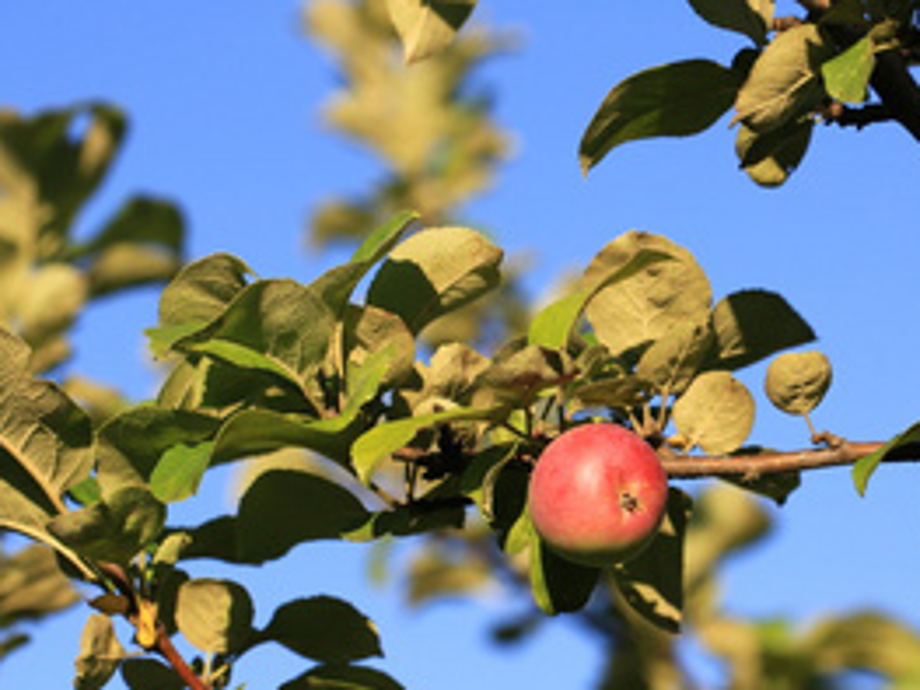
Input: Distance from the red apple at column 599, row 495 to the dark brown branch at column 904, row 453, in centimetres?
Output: Roughly 13.1 centimetres.
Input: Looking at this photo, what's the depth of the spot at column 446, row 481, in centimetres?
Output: Roughly 103.5 centimetres.
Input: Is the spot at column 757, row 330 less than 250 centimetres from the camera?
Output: Yes.
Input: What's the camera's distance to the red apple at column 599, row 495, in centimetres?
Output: Roughly 94.8 centimetres.
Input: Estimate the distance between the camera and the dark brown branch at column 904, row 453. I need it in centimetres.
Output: Roughly 98.0 centimetres.
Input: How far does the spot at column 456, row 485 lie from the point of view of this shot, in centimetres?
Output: Roughly 103.5 centimetres.
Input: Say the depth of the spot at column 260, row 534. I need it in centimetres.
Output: Roughly 104.0 centimetres.
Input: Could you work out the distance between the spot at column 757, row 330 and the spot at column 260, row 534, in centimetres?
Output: Roughly 23.6 centimetres.
